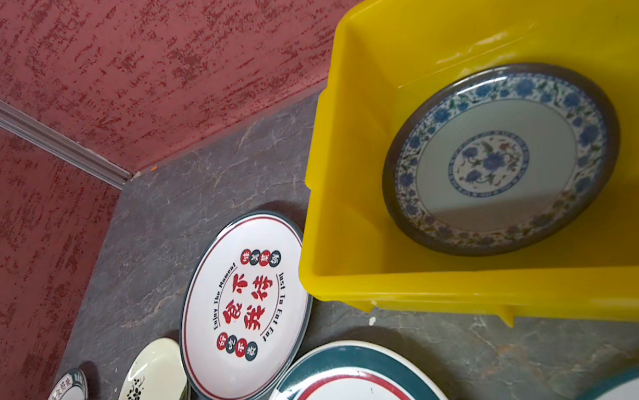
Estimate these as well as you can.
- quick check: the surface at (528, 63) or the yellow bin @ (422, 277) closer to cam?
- The yellow bin @ (422, 277).
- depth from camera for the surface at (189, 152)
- 64.0 cm.
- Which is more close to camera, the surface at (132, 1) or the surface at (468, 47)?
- The surface at (468, 47).
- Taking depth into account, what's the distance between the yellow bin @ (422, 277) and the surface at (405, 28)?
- 22.5 cm.
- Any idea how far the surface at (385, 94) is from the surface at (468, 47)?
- 7.5 cm.
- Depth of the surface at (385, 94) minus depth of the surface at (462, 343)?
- 10.4 cm.
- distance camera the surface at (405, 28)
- 32.8 cm.
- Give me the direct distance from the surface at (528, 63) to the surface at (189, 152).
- 52.9 cm.
